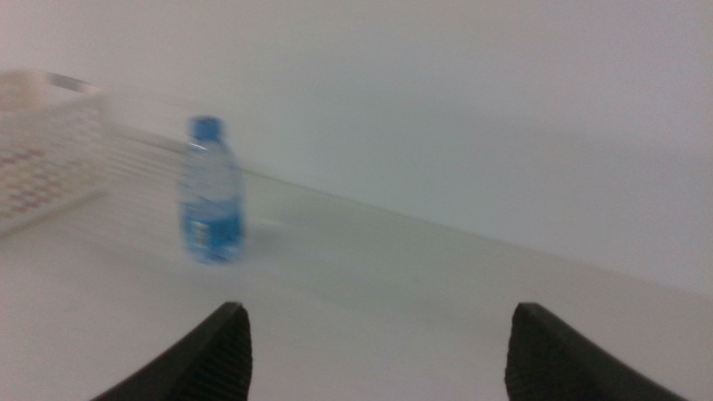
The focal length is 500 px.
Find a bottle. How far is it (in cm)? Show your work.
Position in the image: (212, 179)
Endpoints: (208, 116), (213, 263)
Apparent span = √((213 - 208)² + (263 - 116)²) = 147 px
True span ≈ 16.5 cm
Distance from the camera = focal length · true span / apparent span = 500 · 16.5 / 147 = 56.1 cm
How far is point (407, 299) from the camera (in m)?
0.534
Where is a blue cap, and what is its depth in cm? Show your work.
Position in the image: (206, 124)
Endpoints: (193, 128), (221, 128)
Apparent span = 221 - 193 = 28 px
True span ≈ 2.7 cm
Distance from the camera = focal length · true span / apparent span = 500 · 2.7 / 28 = 48.2 cm
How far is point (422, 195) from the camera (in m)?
0.672
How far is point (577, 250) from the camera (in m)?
0.606
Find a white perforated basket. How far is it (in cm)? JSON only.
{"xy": [52, 106], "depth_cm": 59.5}
